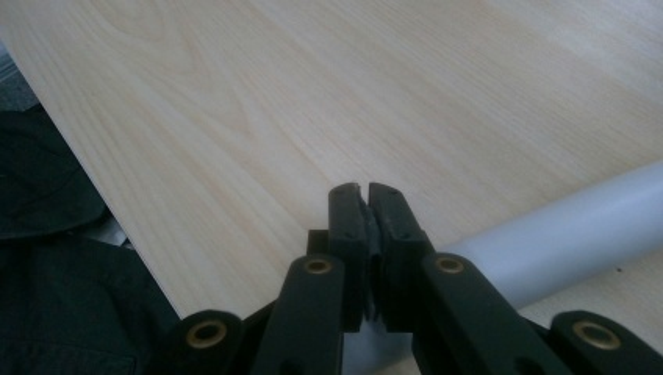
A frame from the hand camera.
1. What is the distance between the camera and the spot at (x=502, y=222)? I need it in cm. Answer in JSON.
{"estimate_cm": 12.5}
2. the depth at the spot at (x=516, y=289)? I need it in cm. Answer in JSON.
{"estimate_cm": 9.6}
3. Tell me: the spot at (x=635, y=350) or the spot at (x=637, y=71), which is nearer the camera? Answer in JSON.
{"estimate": "spot at (x=635, y=350)"}
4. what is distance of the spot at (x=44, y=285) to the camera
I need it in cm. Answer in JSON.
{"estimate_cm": 18.9}
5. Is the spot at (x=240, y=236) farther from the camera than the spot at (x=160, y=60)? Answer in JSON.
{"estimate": false}
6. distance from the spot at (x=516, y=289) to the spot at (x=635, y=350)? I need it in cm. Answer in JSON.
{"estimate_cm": 4.6}
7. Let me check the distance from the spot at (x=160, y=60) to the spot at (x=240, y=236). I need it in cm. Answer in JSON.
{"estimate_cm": 10.3}
